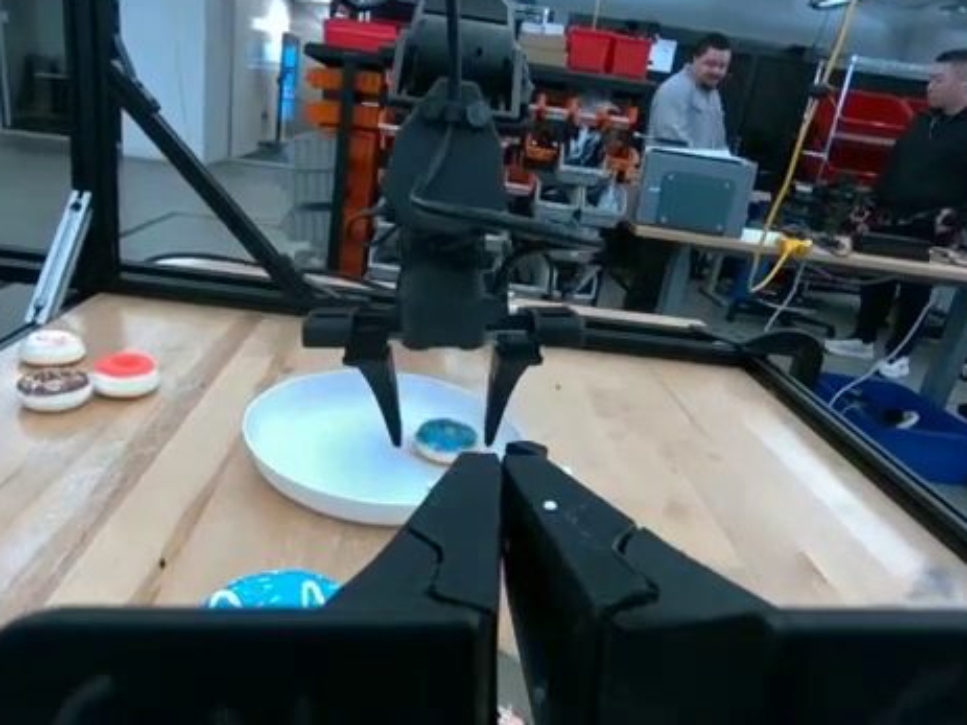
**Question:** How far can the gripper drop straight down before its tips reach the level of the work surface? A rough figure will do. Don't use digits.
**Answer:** Nineteen centimetres.

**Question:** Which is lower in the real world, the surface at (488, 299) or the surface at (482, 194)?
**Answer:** The surface at (488, 299).

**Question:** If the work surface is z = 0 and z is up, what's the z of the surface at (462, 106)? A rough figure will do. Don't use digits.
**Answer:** Twenty-four centimetres.

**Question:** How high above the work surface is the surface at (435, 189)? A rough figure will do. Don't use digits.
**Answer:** Twenty centimetres.

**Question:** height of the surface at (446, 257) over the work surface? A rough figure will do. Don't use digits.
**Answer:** Sixteen centimetres.

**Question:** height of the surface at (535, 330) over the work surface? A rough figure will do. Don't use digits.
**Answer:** Eleven centimetres.

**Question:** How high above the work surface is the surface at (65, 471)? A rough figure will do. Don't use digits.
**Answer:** Zero centimetres.

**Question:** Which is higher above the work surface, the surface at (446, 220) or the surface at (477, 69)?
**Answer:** The surface at (477, 69).

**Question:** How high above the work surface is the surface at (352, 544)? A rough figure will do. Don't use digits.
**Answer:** Zero centimetres.

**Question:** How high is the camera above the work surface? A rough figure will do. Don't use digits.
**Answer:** Twenty-five centimetres.

